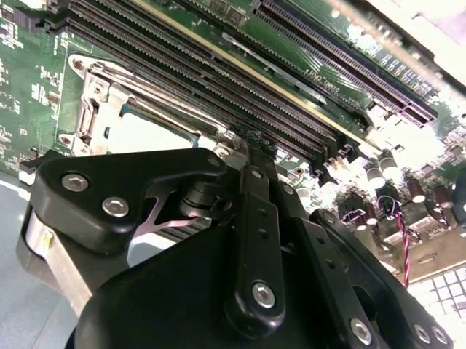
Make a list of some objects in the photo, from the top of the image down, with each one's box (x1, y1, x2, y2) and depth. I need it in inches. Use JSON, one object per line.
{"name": "black memory slot", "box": [256, 0, 437, 124], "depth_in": 4.4}
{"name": "black memory slot", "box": [97, 0, 336, 142], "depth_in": 4.6}
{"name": "green motherboard", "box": [0, 0, 466, 209], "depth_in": 6.0}
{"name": "black memory slot", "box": [173, 0, 357, 112], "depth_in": 4.5}
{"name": "black memory slot", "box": [71, 1, 329, 151], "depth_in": 5.1}
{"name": "black memory slot", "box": [68, 15, 322, 162], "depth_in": 5.6}
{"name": "cylindrical capacitor", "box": [379, 151, 401, 179], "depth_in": 5.7}
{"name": "cylindrical capacitor", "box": [366, 164, 385, 190], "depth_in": 5.9}
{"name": "cylindrical capacitor", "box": [406, 179, 426, 204], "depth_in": 6.1}
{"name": "cylindrical capacitor", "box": [433, 185, 454, 209], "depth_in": 6.1}
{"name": "cylindrical capacitor", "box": [296, 187, 312, 209], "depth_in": 6.9}
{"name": "cylindrical capacitor", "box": [363, 203, 378, 225], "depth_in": 6.6}
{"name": "cylindrical capacitor", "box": [354, 216, 366, 231], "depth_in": 6.8}

